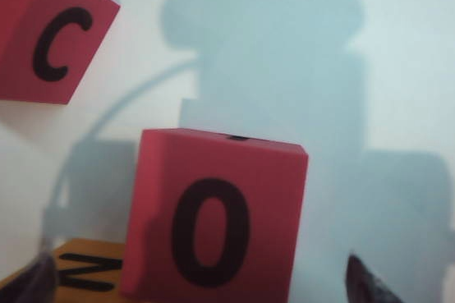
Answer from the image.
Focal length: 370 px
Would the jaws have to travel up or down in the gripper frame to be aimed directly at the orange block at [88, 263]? Down
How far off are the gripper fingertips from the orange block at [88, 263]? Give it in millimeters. About 63 millimeters
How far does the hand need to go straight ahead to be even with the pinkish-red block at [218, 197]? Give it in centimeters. About 1.9 centimeters
